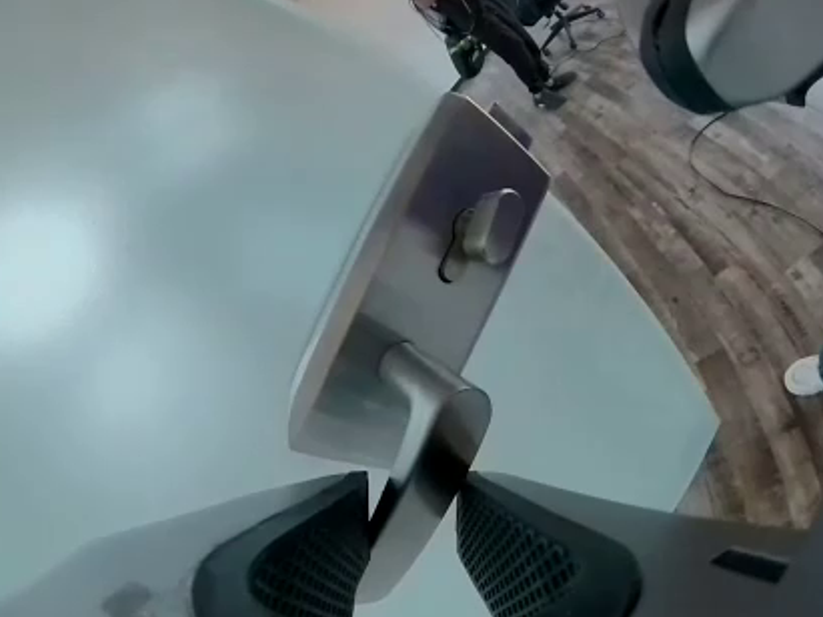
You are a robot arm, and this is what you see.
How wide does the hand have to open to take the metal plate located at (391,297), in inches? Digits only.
2.5

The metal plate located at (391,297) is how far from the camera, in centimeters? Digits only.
12.3

